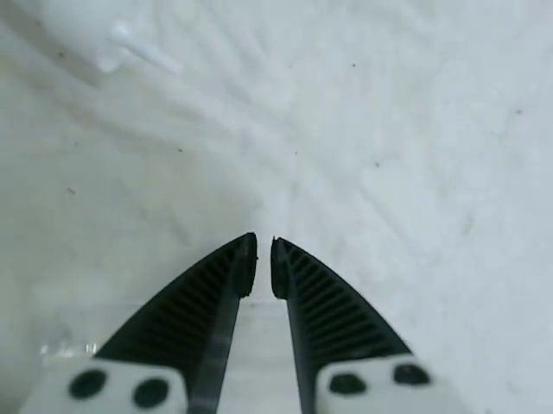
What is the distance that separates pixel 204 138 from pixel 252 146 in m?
0.019

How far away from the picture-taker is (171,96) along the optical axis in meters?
0.152

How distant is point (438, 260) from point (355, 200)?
0.050 m

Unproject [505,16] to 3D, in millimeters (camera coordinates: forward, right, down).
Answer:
(178, 101, -87)

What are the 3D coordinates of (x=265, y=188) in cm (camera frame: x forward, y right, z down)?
(15.9, -0.7, -0.8)

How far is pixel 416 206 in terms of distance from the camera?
17.5cm

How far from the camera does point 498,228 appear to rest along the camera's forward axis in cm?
18.5

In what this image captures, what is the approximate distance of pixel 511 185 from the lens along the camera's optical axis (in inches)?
7.30

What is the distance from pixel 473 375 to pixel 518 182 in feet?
0.316

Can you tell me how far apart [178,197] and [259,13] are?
0.080 meters

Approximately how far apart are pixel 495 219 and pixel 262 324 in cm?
11.9

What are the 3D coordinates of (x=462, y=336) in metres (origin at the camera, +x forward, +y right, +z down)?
(0.186, 0.085, 0.062)

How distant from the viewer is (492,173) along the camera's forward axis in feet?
0.601

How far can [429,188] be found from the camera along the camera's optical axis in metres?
0.176

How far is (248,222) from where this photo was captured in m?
0.161

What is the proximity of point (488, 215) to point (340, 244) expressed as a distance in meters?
0.074

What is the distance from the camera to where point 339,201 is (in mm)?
166

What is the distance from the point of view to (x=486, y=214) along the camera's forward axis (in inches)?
7.20
